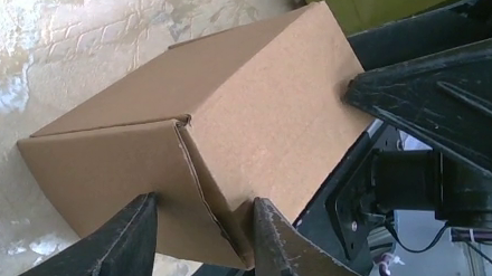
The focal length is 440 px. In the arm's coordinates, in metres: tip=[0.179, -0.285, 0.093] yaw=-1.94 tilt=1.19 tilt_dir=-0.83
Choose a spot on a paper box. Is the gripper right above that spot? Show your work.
Paper box: pixel (198, 131)
Where the gripper would land: (203, 206)
Error right in the picture: about -0.015 m
Error up in the picture: about 0.023 m
Picture right, in the arm's axes = (cos(yaw), sin(yaw)) = (cos(-1.94), sin(-1.94)) = (-0.361, -0.933)
Picture up, in the arm's axes = (-sin(yaw), cos(yaw)) = (0.933, -0.361)
Move = error right * picture right + error up * picture up = -0.015 * (-0.361, -0.933) + 0.023 * (0.933, -0.361) = (0.027, 0.006) m
Goal = tip + move = (0.179, -0.285) + (0.027, 0.006) = (0.206, -0.279) m
Length of the move = sqrt(0.027^2 + 0.006^2) = 0.028 m
Lined up (within 0.02 m)? 0.028 >= 0.02, so no
